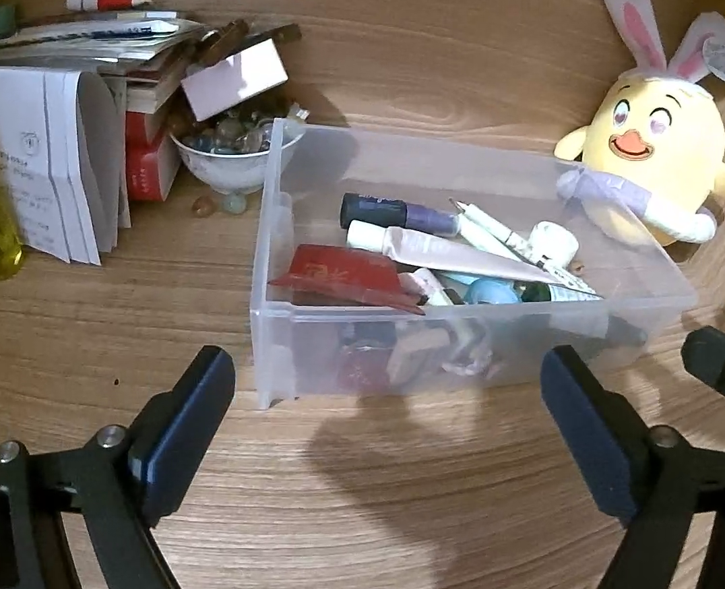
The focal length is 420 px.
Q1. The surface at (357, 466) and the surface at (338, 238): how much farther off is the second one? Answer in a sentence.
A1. How much farther the surface at (338, 238) is than the surface at (357, 466) from the camera: 0.106 metres.

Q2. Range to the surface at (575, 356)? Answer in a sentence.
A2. The range from the camera to the surface at (575, 356) is 0.102 metres.

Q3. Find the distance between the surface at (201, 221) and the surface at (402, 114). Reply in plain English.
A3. Straight-line distance, the surface at (201, 221) to the surface at (402, 114): 0.211 metres.

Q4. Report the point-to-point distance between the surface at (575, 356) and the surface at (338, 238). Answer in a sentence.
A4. As the crow flies, the surface at (575, 356) to the surface at (338, 238) is 0.215 metres.

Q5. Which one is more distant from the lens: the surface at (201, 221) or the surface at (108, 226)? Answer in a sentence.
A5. Looking at the surface at (201, 221) and the surface at (108, 226), the one further back is the surface at (201, 221).

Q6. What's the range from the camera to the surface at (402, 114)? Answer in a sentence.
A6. The camera is separated from the surface at (402, 114) by 0.364 metres.

